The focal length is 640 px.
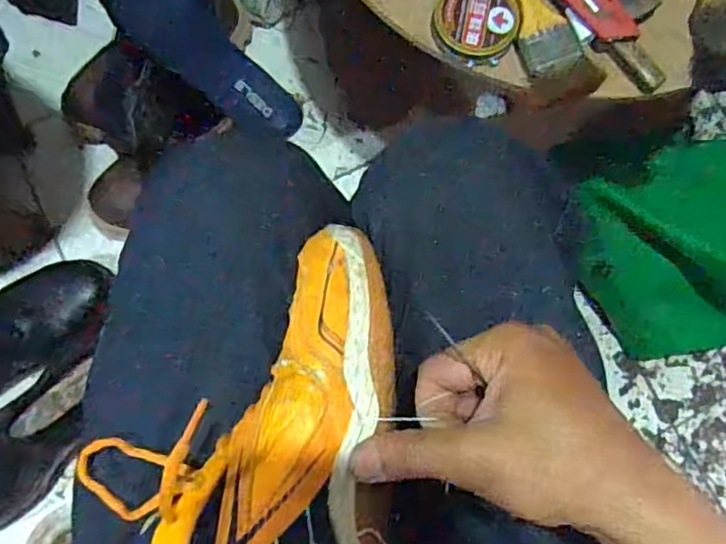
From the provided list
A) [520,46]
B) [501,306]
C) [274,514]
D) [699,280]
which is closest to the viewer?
[274,514]

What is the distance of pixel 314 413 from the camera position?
30.7cm

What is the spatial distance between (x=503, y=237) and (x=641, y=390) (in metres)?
0.39

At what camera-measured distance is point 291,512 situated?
0.944ft

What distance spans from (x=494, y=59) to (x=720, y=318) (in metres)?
0.51

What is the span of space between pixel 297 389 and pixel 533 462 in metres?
0.12

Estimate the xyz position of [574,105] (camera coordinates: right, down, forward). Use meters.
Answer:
(0.180, -0.142, 0.527)

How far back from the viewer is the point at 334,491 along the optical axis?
30.1cm

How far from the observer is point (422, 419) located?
1.019 ft

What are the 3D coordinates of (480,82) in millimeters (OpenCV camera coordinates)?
(99, -160, 529)

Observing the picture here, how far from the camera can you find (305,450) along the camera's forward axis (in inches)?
11.80

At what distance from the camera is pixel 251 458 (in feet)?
0.99

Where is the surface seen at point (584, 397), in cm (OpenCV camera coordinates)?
(10.1, 5.7, 28.6)

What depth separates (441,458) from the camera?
11.25 inches

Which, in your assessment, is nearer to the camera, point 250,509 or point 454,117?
point 250,509

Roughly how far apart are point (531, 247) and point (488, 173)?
0.08 metres

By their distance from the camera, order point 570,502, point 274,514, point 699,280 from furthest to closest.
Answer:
point 699,280
point 274,514
point 570,502

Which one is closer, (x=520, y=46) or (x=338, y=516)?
(x=338, y=516)

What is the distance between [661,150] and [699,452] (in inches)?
15.22

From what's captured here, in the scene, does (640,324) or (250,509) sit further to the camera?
(640,324)

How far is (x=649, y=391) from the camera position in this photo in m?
0.81

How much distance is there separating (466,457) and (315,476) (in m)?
0.07

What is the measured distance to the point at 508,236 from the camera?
562 millimetres
